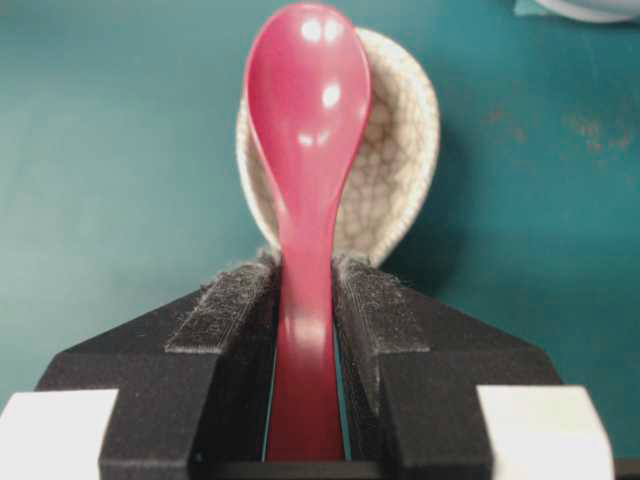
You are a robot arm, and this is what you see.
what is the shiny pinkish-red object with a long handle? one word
spoon
Which is farther out, pixel x=523, y=40 or the spoon seen at x=305, y=151?
It's pixel x=523, y=40.
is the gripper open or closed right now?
closed on the pink object
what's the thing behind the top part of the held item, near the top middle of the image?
a cream bowl with a crackle pattern
